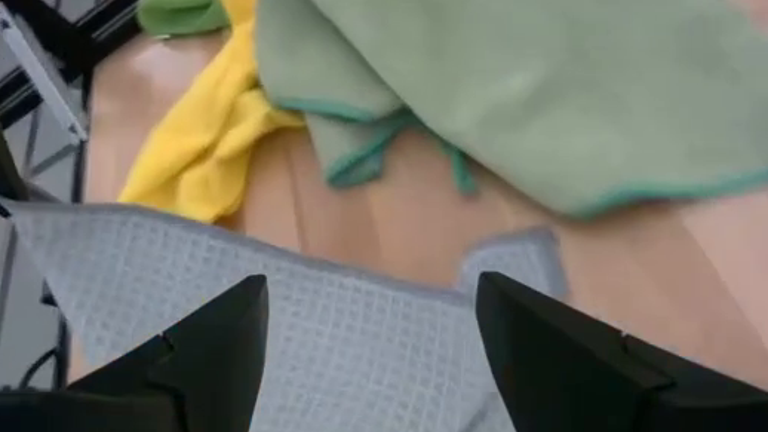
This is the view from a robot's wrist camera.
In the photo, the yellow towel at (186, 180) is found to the left of the gripper.
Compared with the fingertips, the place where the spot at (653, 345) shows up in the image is lower.
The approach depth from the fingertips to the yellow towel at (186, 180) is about 10.3 inches.
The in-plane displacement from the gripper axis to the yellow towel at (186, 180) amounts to 4.6 inches left and 2.1 inches down.
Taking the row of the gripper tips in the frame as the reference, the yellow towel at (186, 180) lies above it.
